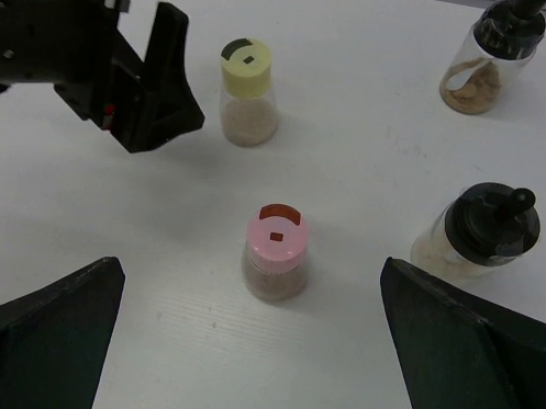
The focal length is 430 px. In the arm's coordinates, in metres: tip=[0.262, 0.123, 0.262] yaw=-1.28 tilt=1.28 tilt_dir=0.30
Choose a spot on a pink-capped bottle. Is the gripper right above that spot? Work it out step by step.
Pink-capped bottle: at (276, 268)
Going straight down, the gripper lands at: (260, 349)
Gap right in the picture ≈ 0.013 m
Gap up in the picture ≈ 0.048 m
Picture right, in the arm's axes = (cos(yaw), sin(yaw)) = (cos(-1.28), sin(-1.28)) = (0.287, -0.958)
Picture up, in the arm's axes = (-sin(yaw), cos(yaw)) = (0.958, 0.287)
Move = gap right × picture right + gap up × picture up = 0.013 × (0.287, -0.958) + 0.048 × (0.958, 0.287) = (0.050, 0.001) m
Goal = tip + move = (0.262, 0.123) + (0.050, 0.001) = (0.312, 0.124) m
Distance to move = √(0.050² + 0.001²) = 0.050 m
Lined up (within 0.02 m)? 0.050 ≥ 0.02, so no
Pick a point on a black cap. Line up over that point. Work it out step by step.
Black cap: at (492, 224)
Going straight down, the gripper lands at: (260, 349)
Gap right in the picture ≈ 0.173 m
Gap up in the picture ≈ 0.075 m
Picture right, in the arm's axes = (cos(yaw), sin(yaw)) = (cos(-1.28), sin(-1.28)) = (0.287, -0.958)
Picture up, in the arm's axes = (-sin(yaw), cos(yaw)) = (0.958, 0.287)
Move = gap right × picture right + gap up × picture up = 0.173 × (0.287, -0.958) + 0.075 × (0.958, 0.287) = (0.122, -0.144) m
Goal = tip + move = (0.262, 0.123) + (0.122, -0.144) = (0.384, -0.021) m
Distance to move = √(0.122² + (-0.144)²) = 0.189 m
Lined up already (within 0.02 m)? 0.189 ≥ 0.02, so no
